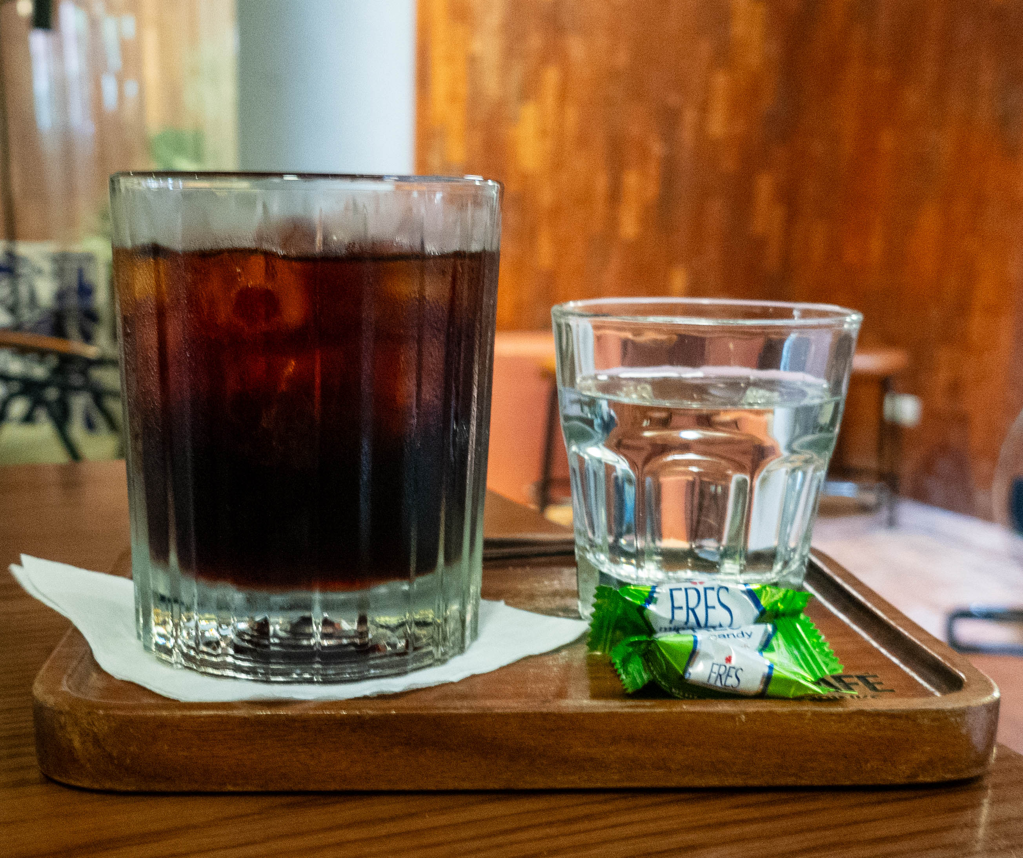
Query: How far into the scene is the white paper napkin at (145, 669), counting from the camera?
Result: 32.7 cm
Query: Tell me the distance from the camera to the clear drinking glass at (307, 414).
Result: 32.4 cm
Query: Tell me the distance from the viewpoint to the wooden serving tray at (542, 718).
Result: 31.0 cm
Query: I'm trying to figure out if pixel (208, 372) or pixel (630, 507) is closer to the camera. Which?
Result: pixel (208, 372)
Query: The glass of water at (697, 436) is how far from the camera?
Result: 38.5 cm
